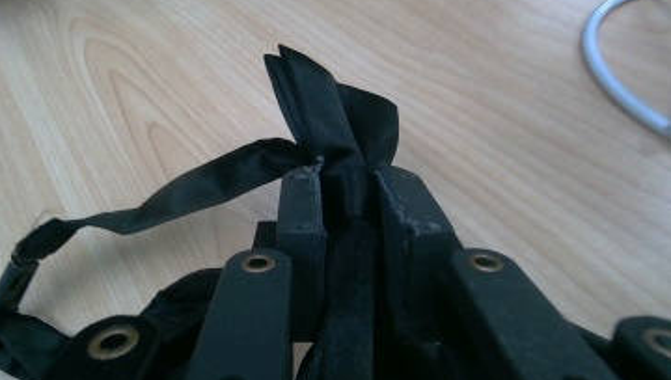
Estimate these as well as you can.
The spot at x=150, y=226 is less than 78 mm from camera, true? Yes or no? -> no
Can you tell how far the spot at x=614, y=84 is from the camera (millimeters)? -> 173
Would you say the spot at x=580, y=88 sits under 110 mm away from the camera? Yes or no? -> no
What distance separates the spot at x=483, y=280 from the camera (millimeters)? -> 67
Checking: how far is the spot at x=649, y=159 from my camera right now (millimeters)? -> 156
